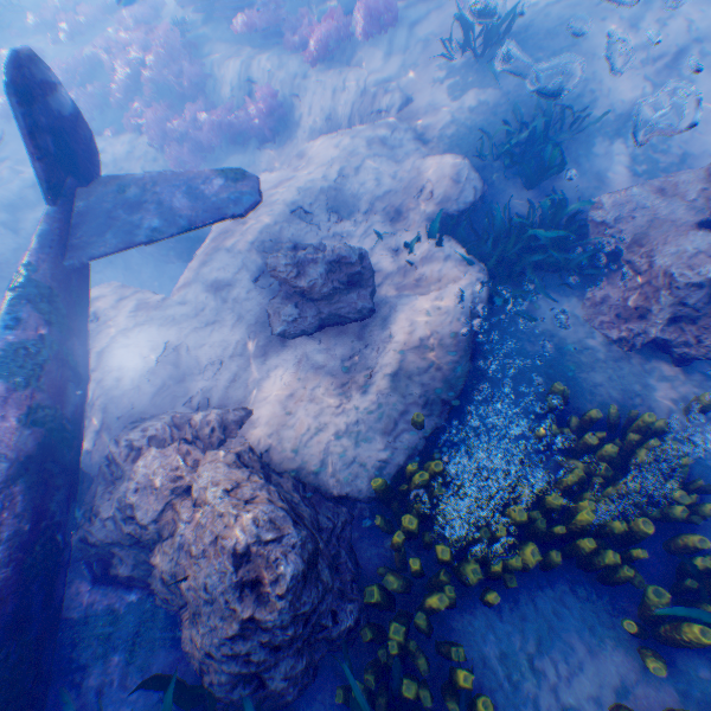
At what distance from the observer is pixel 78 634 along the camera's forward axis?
12.3 feet

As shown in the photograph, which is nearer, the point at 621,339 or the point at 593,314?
the point at 621,339

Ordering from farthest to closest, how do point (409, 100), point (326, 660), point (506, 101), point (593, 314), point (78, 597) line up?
1. point (409, 100)
2. point (506, 101)
3. point (593, 314)
4. point (78, 597)
5. point (326, 660)

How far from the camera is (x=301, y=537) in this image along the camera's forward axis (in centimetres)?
301

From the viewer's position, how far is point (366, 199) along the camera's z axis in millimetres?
7356

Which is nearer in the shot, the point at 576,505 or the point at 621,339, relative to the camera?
the point at 576,505

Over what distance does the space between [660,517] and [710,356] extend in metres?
2.18

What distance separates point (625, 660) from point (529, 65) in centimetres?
1003

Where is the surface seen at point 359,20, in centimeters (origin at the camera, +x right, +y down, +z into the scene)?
(9, -826, 936)

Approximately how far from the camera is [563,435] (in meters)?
4.55

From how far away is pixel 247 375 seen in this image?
5103 mm

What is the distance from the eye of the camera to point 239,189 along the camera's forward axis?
5.18m

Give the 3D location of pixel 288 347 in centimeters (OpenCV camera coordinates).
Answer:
(-92, -10, 514)

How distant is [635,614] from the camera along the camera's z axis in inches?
143

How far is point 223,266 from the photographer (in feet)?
20.0

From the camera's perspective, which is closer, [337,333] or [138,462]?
[138,462]

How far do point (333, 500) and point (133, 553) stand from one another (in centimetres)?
218

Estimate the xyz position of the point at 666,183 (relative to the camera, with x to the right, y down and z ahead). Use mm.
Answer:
(4450, -2472, 5558)

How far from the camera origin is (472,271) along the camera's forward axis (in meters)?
5.79

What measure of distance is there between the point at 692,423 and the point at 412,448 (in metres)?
3.41

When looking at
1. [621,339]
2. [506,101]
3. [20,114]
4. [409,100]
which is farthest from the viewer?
[409,100]

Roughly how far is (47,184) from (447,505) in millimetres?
6035

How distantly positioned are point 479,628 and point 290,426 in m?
2.72
